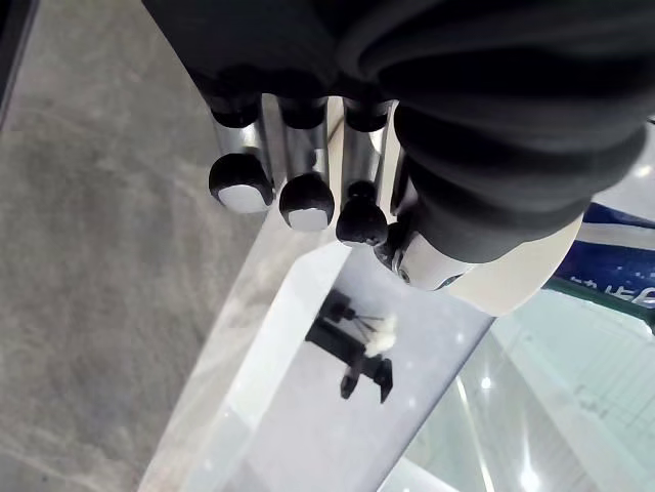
camera range to pixel <325, 141>: 11.4 centimeters
farther from camera (pixel <143, 408> vs pixel <485, 202>): Pixel <143, 408>
far object pixel <351, 109> vs pixel <56, 140>: Pixel <56, 140>
more distant of pixel <367, 79> / pixel <262, 149>: Pixel <262, 149>
